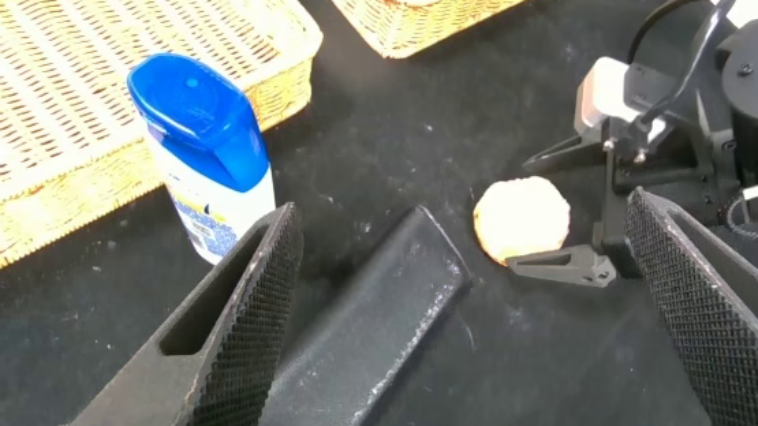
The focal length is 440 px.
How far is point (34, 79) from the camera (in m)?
0.299
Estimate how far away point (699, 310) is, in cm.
9.5
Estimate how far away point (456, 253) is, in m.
0.328
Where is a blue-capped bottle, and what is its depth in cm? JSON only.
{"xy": [204, 153], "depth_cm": 17.1}
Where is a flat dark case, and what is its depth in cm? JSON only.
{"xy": [376, 337], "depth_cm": 28.3}
